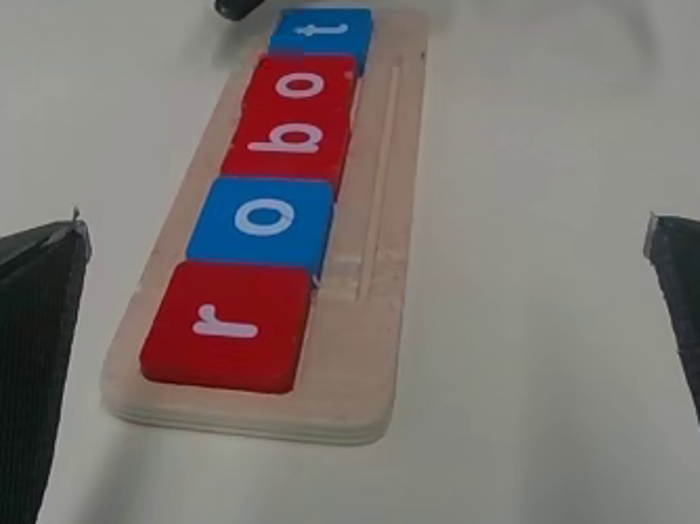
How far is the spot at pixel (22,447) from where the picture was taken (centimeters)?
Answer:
8.1 centimeters.
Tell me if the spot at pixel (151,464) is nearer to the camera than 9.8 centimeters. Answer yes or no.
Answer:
No.
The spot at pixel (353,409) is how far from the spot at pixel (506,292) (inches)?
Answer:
2.2 inches.
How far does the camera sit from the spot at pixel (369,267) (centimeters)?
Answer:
22.7 centimeters.
